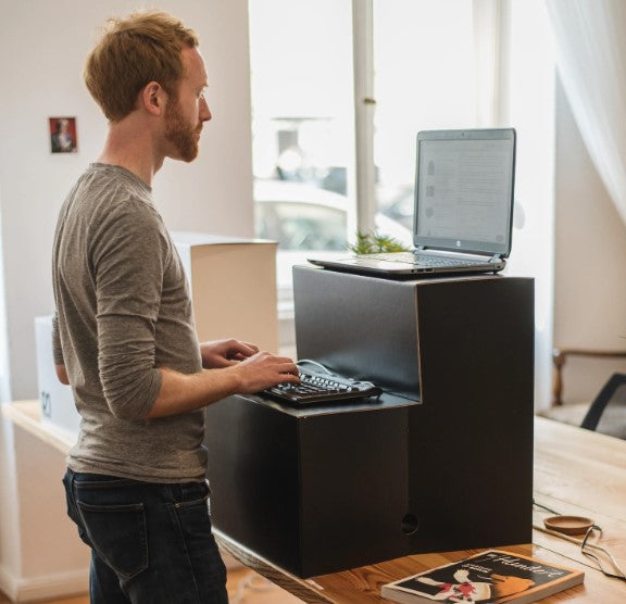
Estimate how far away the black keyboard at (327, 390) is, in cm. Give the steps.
Edges: (260, 393), (381, 393)
Physical size ≈ 20.2 cm
Apparent size = 381 - 260 = 121 px
Focal length ≈ 1050 px
Distance from the camera = focal length * physical size / apparent size = 1050 * 20.2 / 121 = 175.3 cm
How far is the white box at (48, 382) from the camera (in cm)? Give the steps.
Edges: (40, 317), (74, 441)
Physical size ≈ 37.1 cm
Apparent size = sqrt((74 - 40)^2 + (441 - 317)^2) = 129 px
Distance from the camera = focal length * physical size / apparent size = 1050 * 37.1 / 129 = 302.0 cm
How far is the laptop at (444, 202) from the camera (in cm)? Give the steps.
Edges: (309, 258), (508, 257)
Physical size ≈ 36.5 cm
Apparent size = sqrt((508 - 309)^2 + (258 - 257)^2) = 199 px
Distance from the camera = focal length * physical size / apparent size = 1050 * 36.5 / 199 = 192.6 cm
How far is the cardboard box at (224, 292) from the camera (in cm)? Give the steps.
Edges: (203, 234), (203, 342)
Physical size ≈ 28.3 cm
Apparent size = 342 - 234 = 108 px
Distance from the camera = focal length * physical size / apparent size = 1050 * 28.3 / 108 = 275.1 cm
